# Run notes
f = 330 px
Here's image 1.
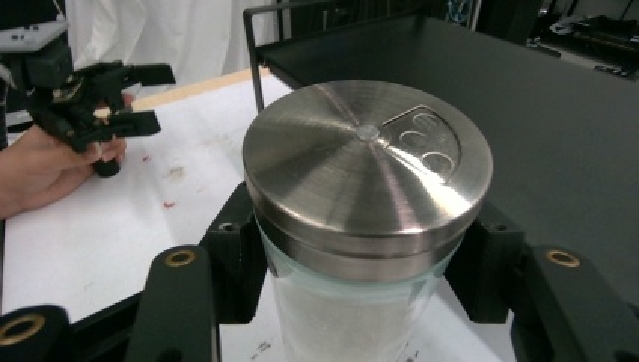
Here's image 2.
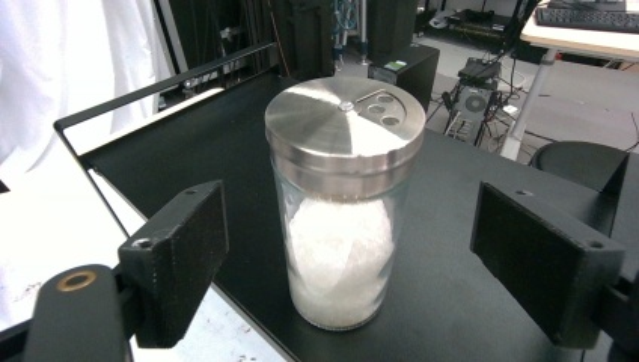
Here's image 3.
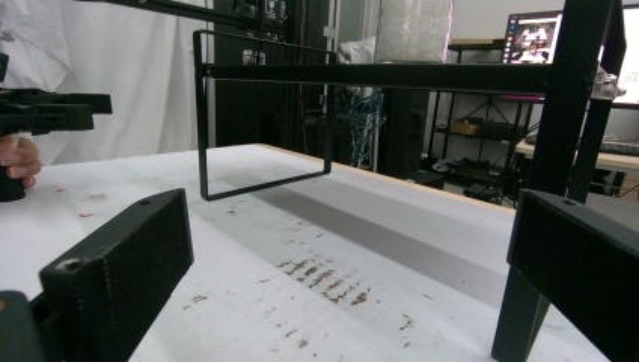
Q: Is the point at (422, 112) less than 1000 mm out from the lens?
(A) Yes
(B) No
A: B
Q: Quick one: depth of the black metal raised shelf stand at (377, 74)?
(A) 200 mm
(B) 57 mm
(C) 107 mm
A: A
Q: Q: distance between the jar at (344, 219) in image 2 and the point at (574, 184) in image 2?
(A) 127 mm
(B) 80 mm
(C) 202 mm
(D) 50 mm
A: C
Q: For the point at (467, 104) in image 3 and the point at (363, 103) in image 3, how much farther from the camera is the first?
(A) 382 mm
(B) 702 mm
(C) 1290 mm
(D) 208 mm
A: B
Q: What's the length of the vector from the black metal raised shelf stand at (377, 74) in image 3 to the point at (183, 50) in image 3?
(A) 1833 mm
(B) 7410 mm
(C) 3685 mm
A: A
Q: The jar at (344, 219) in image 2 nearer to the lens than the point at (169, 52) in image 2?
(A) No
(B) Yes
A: B
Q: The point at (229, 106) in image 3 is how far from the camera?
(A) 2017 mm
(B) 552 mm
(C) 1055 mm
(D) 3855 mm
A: A
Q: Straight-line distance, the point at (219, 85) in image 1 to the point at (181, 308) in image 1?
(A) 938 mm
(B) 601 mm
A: B
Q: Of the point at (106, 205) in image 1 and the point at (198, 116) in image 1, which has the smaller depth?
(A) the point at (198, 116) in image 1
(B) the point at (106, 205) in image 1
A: B
